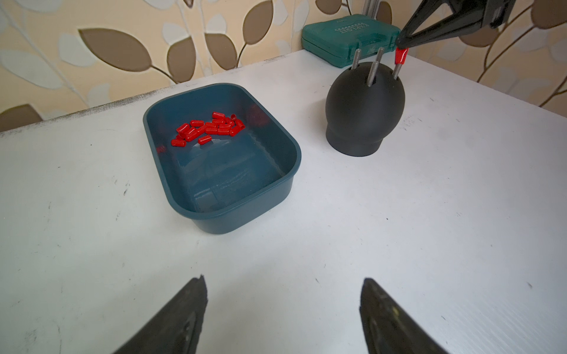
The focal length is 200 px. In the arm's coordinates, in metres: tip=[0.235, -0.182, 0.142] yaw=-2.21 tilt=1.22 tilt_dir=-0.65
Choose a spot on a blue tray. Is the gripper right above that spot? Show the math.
Blue tray: pixel (225, 180)
Spot straight below the gripper: (279, 330)
Gap right in the image ≈ -0.084 m
Gap up in the image ≈ 0.175 m
Image right, in the arm's axes = (cos(yaw), sin(yaw)) = (cos(-2.21), sin(-2.21)) = (-0.597, -0.803)
Image up, in the arm's axes = (-sin(yaw), cos(yaw)) = (0.803, -0.597)
Move = gap right × image right + gap up × image up = -0.084 × (-0.597, -0.803) + 0.175 × (0.803, -0.597) = (0.191, -0.037) m
New position = tip + move = (0.235, -0.182) + (0.191, -0.037) = (0.426, -0.219) m
Length of the move = √(0.191² + (-0.037)²) = 0.195 m
Lined up (within 0.02 m)? 0.195 ≥ 0.02, so no
